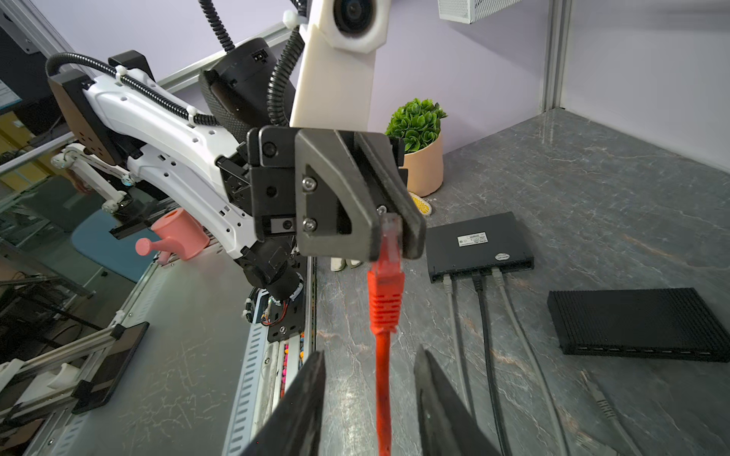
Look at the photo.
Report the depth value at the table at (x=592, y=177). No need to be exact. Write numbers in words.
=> Four hundred eighty-two millimetres
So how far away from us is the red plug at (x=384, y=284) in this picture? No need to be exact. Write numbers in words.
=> Ninety-seven millimetres
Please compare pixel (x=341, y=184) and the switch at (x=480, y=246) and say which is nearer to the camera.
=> Pixel (x=341, y=184)
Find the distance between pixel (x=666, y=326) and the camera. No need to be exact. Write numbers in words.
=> Two hundred seventy-six millimetres
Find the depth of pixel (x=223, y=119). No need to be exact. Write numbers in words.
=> Two hundred fourteen millimetres
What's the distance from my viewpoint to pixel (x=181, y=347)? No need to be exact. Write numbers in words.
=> Five hundred thirty-two millimetres
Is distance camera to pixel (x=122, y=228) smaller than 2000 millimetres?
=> Yes
